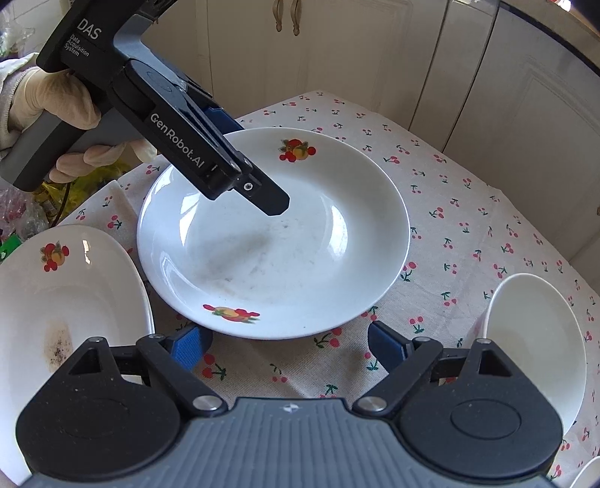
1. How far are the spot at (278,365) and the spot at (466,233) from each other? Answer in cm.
19 cm
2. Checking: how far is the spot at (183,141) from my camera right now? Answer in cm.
11 cm
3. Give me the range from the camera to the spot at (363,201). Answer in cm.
20 cm
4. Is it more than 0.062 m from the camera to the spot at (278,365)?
yes
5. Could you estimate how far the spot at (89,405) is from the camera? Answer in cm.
5 cm
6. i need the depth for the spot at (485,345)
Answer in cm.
8 cm
